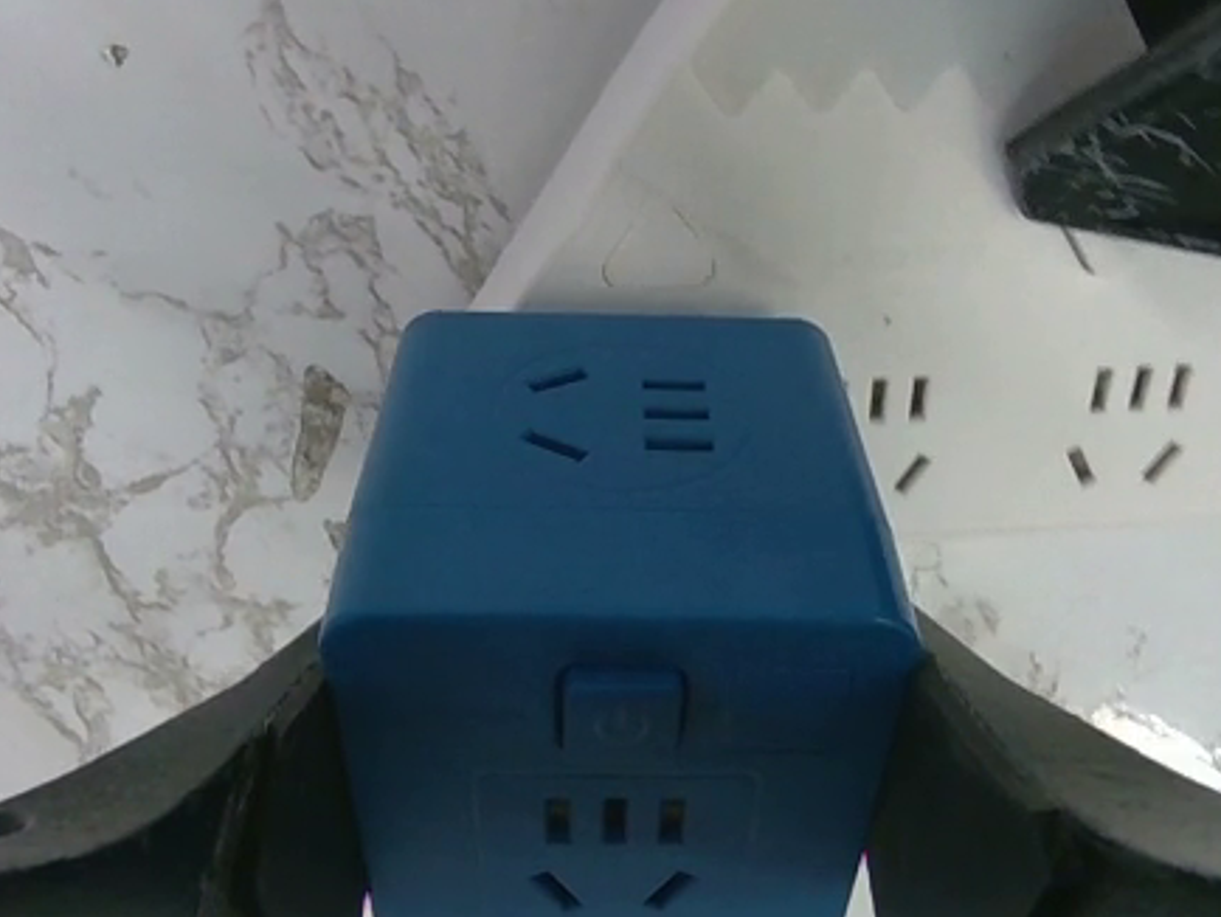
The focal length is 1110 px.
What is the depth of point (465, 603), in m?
0.105
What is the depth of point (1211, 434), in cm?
18.3
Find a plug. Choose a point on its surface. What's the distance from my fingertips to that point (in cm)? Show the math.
Where the fingertips would meet: at (625, 609), depth ≈ 14.9 cm
Plug: at (625, 648), depth ≈ 10.6 cm
Forward = object depth - fingertip depth = 10.6 - 14.9 = -4.3 cm
Right of the fingertips ≈ 0.0 cm
Down from the fingertips ≈ -0.2 cm
Straight-line distance = sqrt(forward^2 + right^2 + down^2) = sqrt((-4.3)^2 + 0.0^2 + (-0.2)^2) = 4.3 cm
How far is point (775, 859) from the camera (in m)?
0.127
